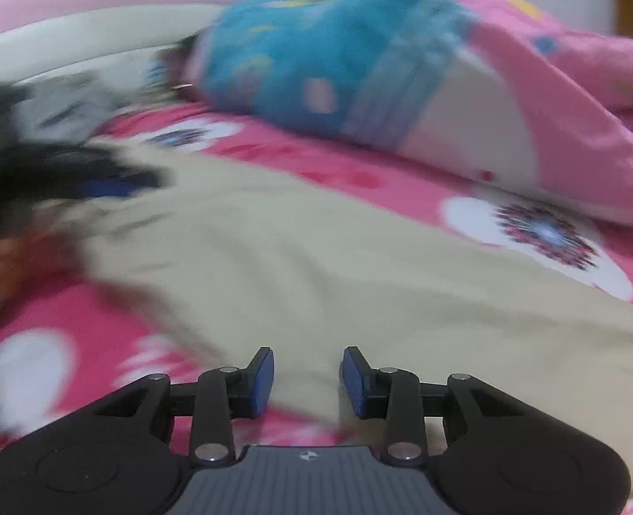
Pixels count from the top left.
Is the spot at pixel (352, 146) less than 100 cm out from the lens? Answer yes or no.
yes

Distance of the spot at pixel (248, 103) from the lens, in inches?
I'd say 24.8 in.

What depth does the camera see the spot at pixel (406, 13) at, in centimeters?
I'd estimate 32.3 cm.

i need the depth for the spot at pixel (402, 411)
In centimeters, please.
7.2 cm, roughly.

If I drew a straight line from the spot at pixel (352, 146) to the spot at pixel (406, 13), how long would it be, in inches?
About 9.2 in apart.

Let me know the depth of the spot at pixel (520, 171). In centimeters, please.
That's 33.6 cm.

